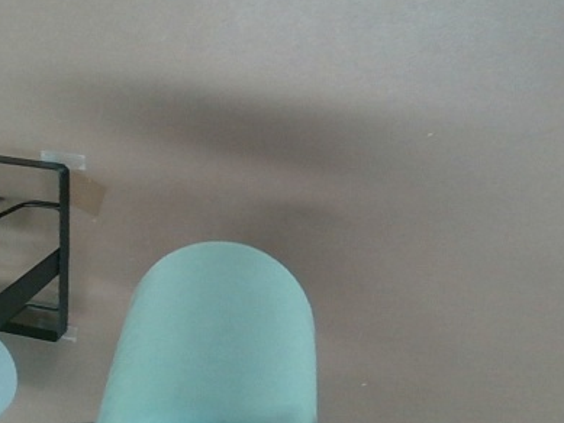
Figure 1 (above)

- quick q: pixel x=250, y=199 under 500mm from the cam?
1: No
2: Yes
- 2
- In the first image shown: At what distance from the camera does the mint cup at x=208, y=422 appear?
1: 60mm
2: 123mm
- 2
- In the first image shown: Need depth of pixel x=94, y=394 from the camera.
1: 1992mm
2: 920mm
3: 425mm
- 3
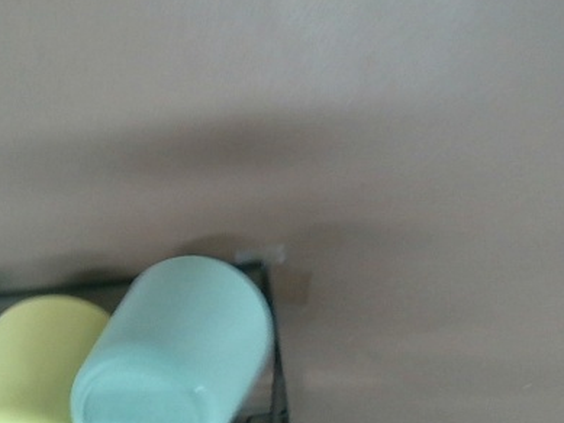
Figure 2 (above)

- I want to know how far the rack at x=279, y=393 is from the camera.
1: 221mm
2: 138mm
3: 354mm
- 3
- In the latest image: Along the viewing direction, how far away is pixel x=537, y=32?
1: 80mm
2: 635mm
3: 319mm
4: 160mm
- 3
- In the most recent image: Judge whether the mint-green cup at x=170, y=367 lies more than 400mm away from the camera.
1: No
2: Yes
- 1
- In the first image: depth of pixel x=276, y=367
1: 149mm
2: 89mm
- 1
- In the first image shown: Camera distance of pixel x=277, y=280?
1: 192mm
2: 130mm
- 1
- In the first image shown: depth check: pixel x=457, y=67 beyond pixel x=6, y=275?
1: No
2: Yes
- 1
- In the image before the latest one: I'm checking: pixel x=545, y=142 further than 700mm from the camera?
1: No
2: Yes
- 1
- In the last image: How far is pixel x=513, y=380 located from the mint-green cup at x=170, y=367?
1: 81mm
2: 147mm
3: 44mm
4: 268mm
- 4
